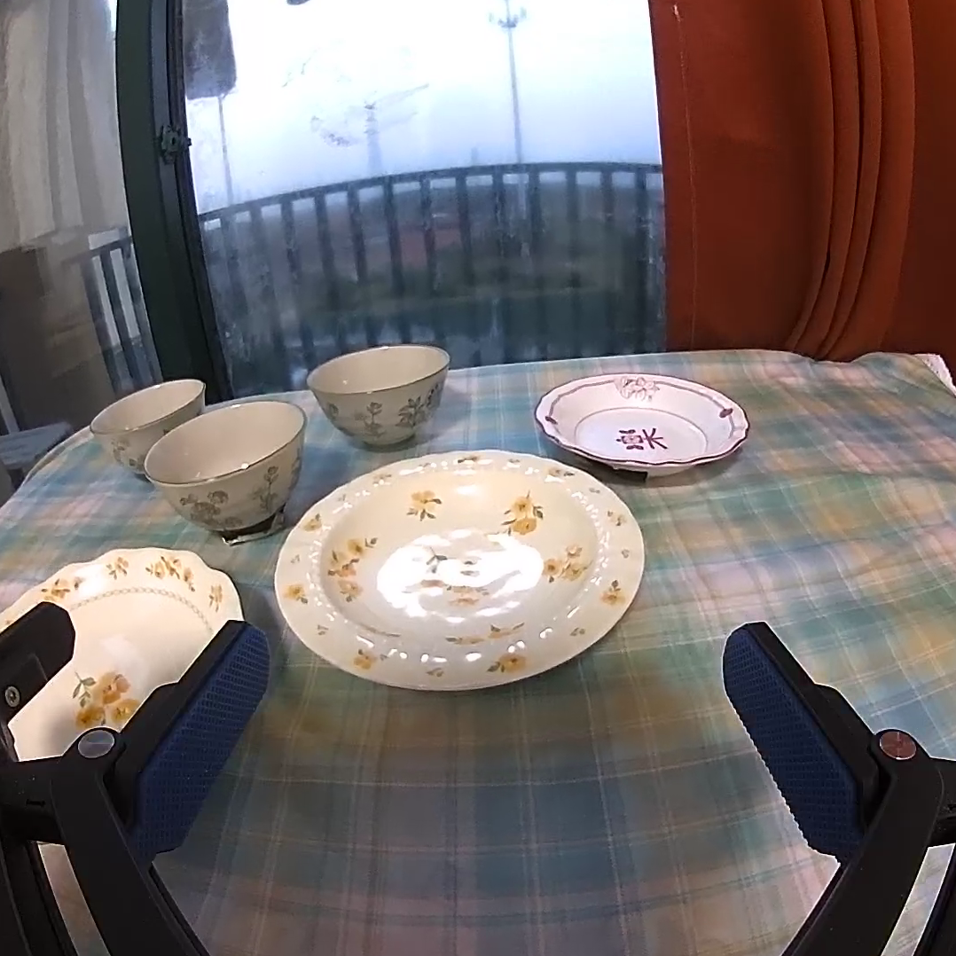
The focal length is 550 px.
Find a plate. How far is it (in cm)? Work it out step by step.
Pixel: (467, 568)
Edge pixels: (275, 588), (643, 553)
Apparent size = sqrt((643 - 275)^2 + (588 - 553)^2) = 370 px
Real size: about 19.8 cm
Depth = focal length * real size / apparent size = 550 * 19.8 / 370 = 29.4 cm
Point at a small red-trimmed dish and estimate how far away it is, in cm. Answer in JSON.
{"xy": [660, 425], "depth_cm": 46.8}
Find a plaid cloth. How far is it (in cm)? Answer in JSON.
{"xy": [581, 837], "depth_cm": 17.9}
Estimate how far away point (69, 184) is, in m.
0.682
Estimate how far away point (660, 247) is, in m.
0.713
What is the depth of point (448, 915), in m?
0.153
